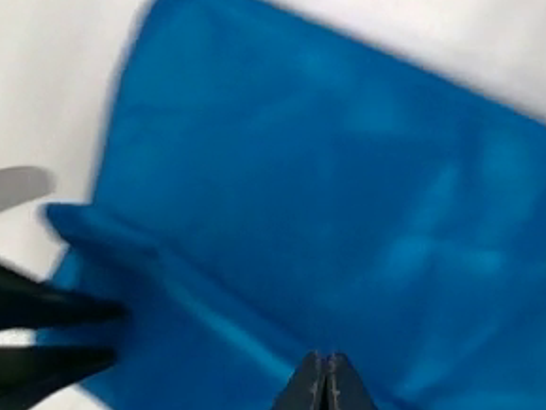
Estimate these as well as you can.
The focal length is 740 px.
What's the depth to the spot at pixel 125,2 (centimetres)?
The spot at pixel 125,2 sits about 31.4 centimetres away.

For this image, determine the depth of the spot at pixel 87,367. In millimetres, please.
281 millimetres, roughly.

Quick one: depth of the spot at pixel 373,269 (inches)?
9.1 inches, roughly.

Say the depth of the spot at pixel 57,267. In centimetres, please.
The spot at pixel 57,267 sits about 31.8 centimetres away.

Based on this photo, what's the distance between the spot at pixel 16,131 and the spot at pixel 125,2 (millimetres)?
roughly 91 millimetres

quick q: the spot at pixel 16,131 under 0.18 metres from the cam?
No

